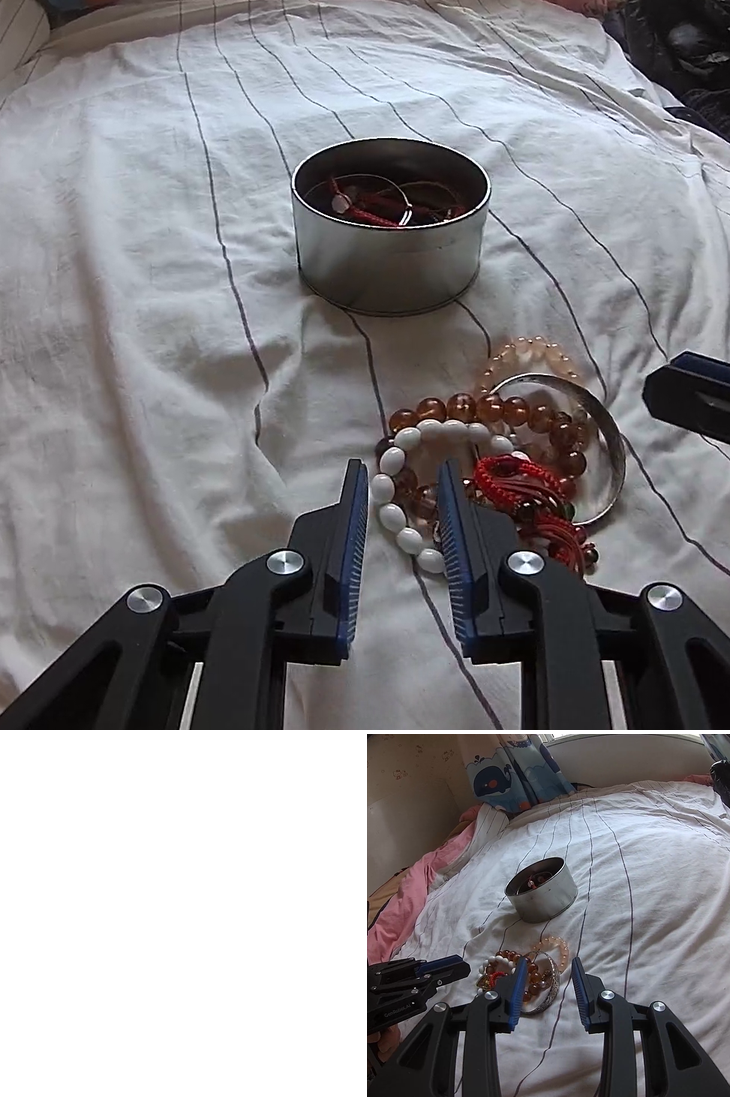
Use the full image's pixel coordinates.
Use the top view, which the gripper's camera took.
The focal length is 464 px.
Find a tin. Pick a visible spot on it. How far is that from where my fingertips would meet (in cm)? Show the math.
Where the fingertips would meet: pixel (395, 480), depth: about 13.1 cm
Tin: pixel (393, 230), depth: about 18.5 cm
Forward = object depth - fingertip depth = 18.5 - 13.1 = 5.4 cm
Right of the fingertips: about -0.1 cm
Down from the fingertips: about -8.7 cm
Straight-line distance = sqrt(forward^2 + right^2 + down^2) = sqrt(5.4^2 + (-0.1)^2 + (-8.7)^2) = 10.2 cm
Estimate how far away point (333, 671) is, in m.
0.111
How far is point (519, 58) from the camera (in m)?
0.590
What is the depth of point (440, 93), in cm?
40.1
